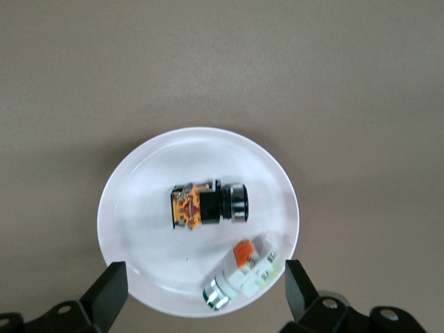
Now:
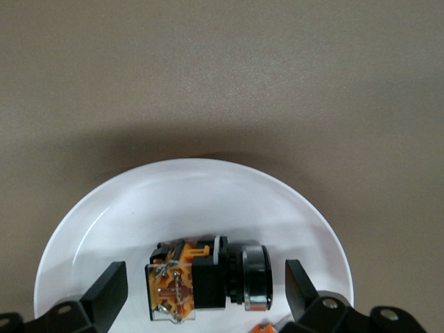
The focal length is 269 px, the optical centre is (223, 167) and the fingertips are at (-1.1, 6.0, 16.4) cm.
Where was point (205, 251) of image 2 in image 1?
[206, 187]
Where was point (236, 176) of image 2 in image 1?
[228, 141]
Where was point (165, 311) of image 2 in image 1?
[182, 222]
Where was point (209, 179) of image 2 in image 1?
[209, 142]
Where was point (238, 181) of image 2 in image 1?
[229, 144]
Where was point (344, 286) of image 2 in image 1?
[294, 220]
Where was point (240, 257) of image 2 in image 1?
[228, 191]
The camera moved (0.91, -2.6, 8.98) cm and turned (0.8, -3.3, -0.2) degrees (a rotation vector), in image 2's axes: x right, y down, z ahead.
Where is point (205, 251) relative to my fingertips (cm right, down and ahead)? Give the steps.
Same point in image 1: (206, 187)
Lens distortion: small
Without the rotation = (206, 187) rotated by (-0.8, 3.3, 0.2) degrees = (221, 191)
Shift in y = 191 - 251 = -60 px
Pixels from centre = 191 - 167 = 24 px
Depth = (focal length · move down - pixels from centre · move ahead) / shift = (269 · (-2.6) - 24 · 8.98) / (-60) = (-699.4 - 215.52) / (-60) = -914.92 / (-60) = 15.2 cm
Right of the camera = (x - centre x) · depth / focal length = (205 - 223) · 15.2 / 269 = -1.0 cm
Down from the camera = (y - centre y) · depth / focal length = (251 - 167) · 15.2 / 269 = 4.7 cm
Offset = (right, down, depth) - fingertips = (-1.0, 4.7, 15.2) - (-1.1, 6.0, 16.4) = (0.1, -1.3, -1.2) cm
Between the fingers? maybe
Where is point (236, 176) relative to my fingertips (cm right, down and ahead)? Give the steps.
Same point in image 1: (228, 141)
Lens distortion: small
Without the rotation = (228, 141) rotated by (-0.8, 3.3, 0.2) degrees = (244, 145)
Shift in y = 145 - 176 = -31 px
Pixels from centre = 145 - 167 = -22 px
Depth = (focal length · move down - pixels from centre · move ahead) / shift = (269 · (-2.6) - (-22) · 8.98) / (-31) = (-699.4 - (-197.56)) / (-31) = -501.84 / (-31) = 16.2 cm
Right of the camera = (x - centre x) · depth / focal length = (236 - 223) · 16.2 / 269 = 0.8 cm
Down from the camera = (y - centre y) · depth / focal length = (176 - 167) · 16.2 / 269 = 0.5 cm
Offset = (right, down, depth) - fingertips = (0.8, 0.5, 16.2) - (-1.1, 6.0, 16.4) = (1.9, -5.5, -0.2) cm
Between the fingers? no
